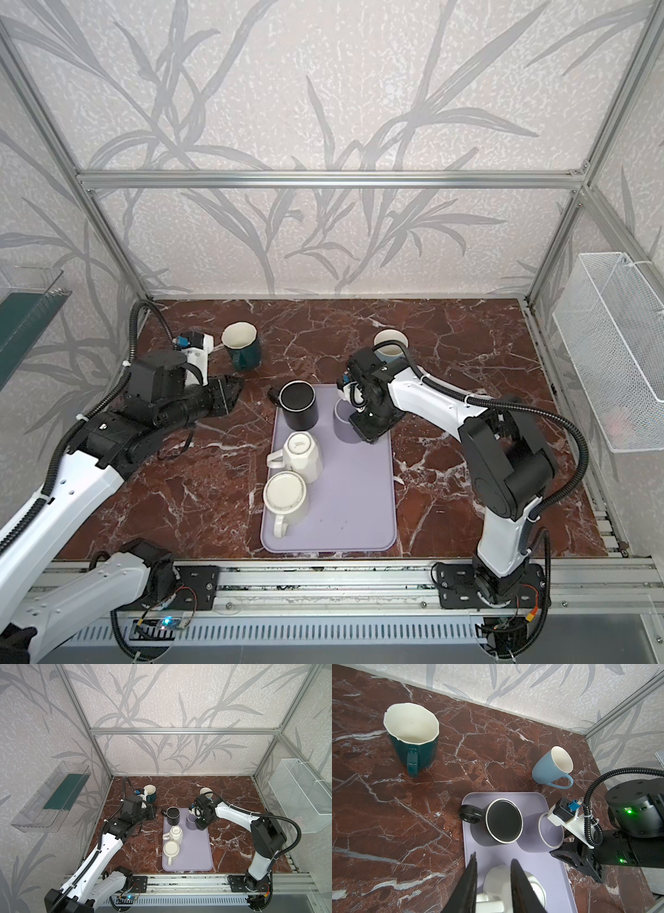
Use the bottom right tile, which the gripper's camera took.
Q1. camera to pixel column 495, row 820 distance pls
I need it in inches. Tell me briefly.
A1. Pixel column 495, row 820 sits 10.1 in from the camera.

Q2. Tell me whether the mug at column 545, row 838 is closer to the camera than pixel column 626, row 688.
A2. yes

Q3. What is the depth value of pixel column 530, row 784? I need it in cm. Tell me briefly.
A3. From where the picture was taken, pixel column 530, row 784 is about 46.4 cm away.

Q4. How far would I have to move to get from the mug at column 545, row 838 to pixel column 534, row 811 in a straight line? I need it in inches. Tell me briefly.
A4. distance from the mug at column 545, row 838 to pixel column 534, row 811 is roughly 4.5 in

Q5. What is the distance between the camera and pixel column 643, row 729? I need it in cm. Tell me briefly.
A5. Seen from the camera, pixel column 643, row 729 lies at a depth of 62.4 cm.

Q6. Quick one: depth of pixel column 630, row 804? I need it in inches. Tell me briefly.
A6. From where the picture was taken, pixel column 630, row 804 is about 7.7 in away.

